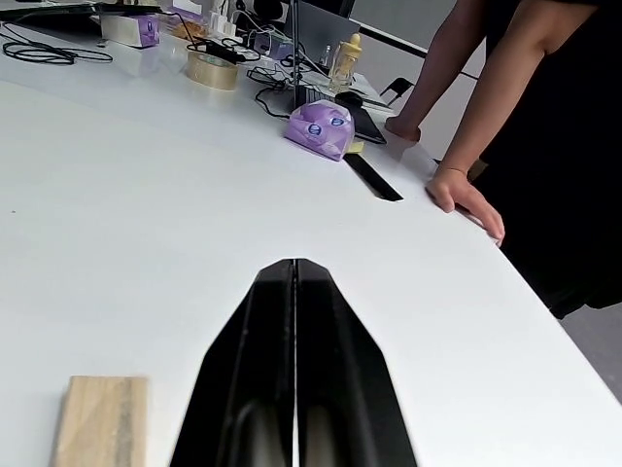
- Tell me the distance from the viewpoint to the surface at (x=113, y=142).
- 35cm
- What depth would a depth sensor at the camera report for the surface at (x=45, y=390)?
- 15cm
- What's the distance from my viewpoint to the surface at (x=14, y=219)?
- 23cm
- how far away is the surface at (x=277, y=218) from the camera in this shot
- 34cm
- Is the surface at (x=491, y=87) nearer the camera than the surface at (x=149, y=364), or is it the reverse?
- The surface at (x=149, y=364)
- Estimate how far the surface at (x=277, y=218) lies from the surface at (x=491, y=87) in the physical scene.
- 44cm
- Estimate how far from the lens the surface at (x=217, y=175) is.
- 37cm
